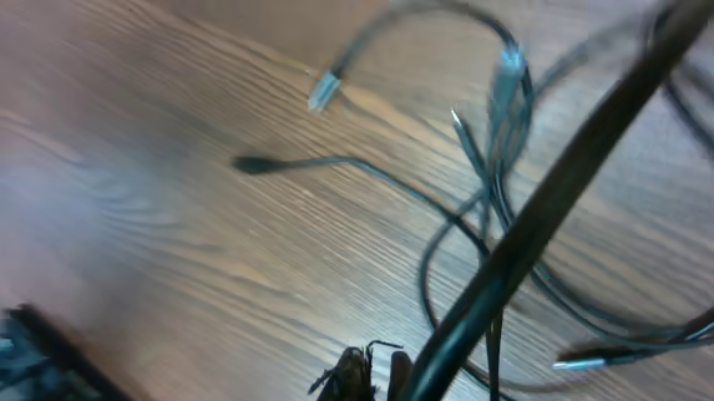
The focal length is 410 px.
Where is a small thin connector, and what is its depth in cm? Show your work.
Location: (327, 87)
Endpoints: (309, 110), (335, 76)
Apparent size = sqrt((335 - 309)^2 + (110 - 76)^2) = 43 px
True size ≈ 3.0 cm
Depth = focal length * true size / apparent size = 410 * 3.0 / 43 = 28.6 cm
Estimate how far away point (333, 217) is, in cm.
29.6
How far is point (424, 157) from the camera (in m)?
0.265
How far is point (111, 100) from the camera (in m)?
0.373
